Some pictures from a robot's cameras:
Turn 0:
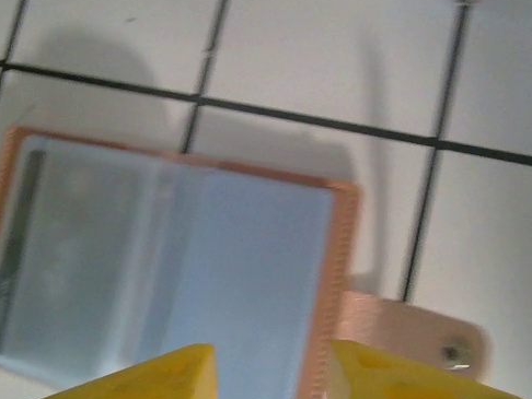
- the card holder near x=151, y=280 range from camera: 175 mm.
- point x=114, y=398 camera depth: 69 mm.
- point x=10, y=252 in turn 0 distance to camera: 178 mm.
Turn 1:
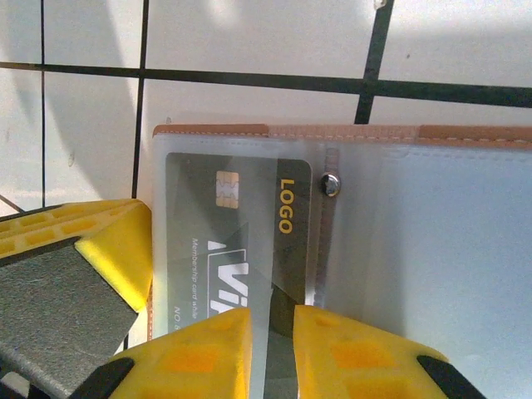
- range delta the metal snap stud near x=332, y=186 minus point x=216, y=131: -31 mm.
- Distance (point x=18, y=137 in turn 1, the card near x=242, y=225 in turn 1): 216 mm.
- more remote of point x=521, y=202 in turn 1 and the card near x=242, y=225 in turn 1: The card near x=242, y=225 in turn 1.
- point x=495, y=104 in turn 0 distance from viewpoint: 168 mm.
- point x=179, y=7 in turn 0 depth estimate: 194 mm.
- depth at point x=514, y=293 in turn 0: 158 mm.
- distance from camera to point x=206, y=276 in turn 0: 173 mm.
